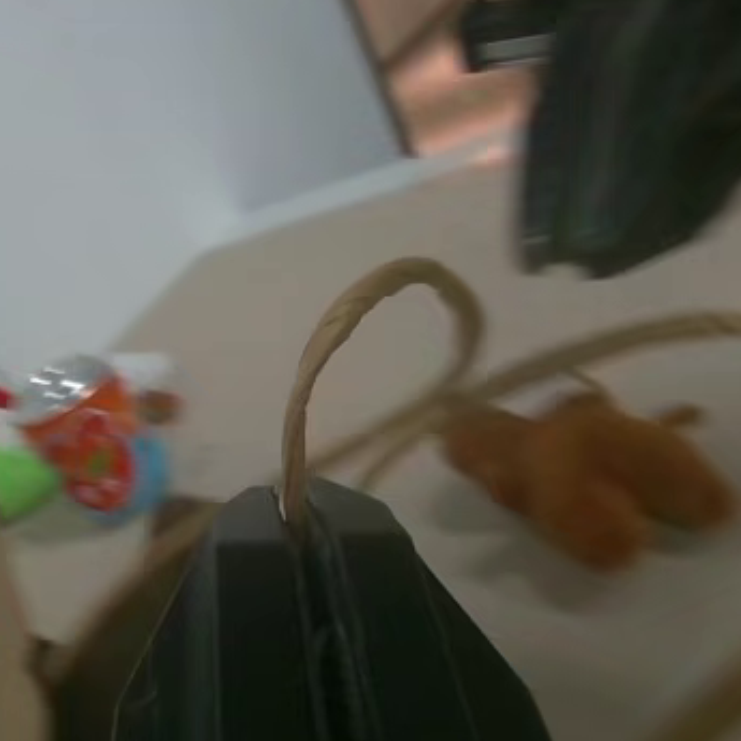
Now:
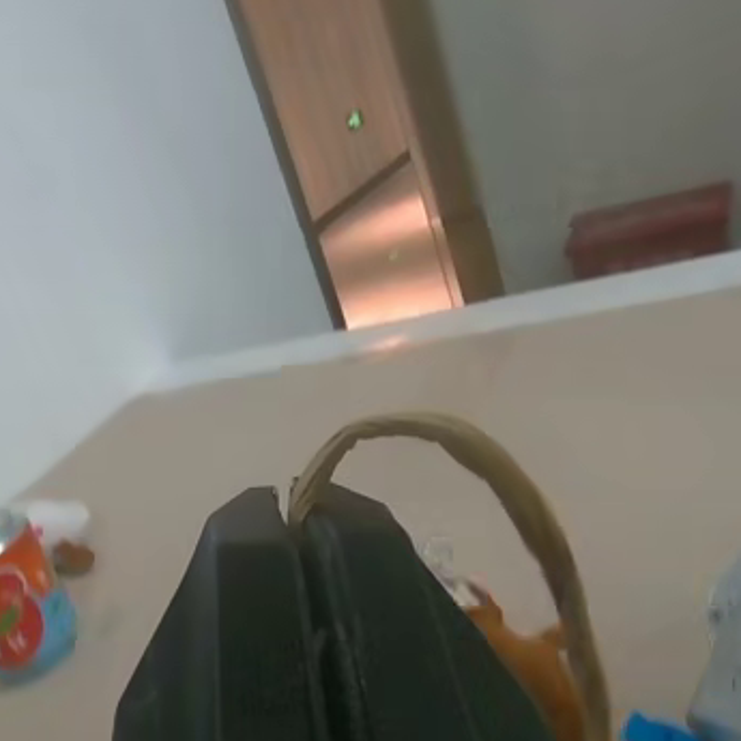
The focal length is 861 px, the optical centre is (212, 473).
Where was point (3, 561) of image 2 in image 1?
[91, 405]
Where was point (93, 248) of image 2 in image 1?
[147, 95]
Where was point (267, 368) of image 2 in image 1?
[338, 205]
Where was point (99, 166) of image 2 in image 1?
[145, 5]
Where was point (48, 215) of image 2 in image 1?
[97, 63]
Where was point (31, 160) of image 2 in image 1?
[73, 4]
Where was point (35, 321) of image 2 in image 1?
[95, 177]
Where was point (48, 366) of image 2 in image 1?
[113, 223]
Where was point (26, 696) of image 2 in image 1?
[125, 536]
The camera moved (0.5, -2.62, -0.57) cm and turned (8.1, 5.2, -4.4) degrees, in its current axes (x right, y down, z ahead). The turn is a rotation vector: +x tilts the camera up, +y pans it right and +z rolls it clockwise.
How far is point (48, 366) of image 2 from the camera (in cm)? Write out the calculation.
Match in image 1: (113, 223)
Lens distortion: small
Corrected for the turn = (113, 223) rotated by (-8.1, -5.2, 4.4) degrees = (52, 338)
Shift in y = 338 - 366 = -28 px
Pixels from centre = 338 - 473 = -135 px
Depth = (focal length * move down - pixels from centre * move ahead) / shift = (861 * (-2.62) - (-135) * (-0.57)) / (-28) = (-2255.82 - 76.95) / (-28) = -2332.77 / (-28) = 83.3 cm
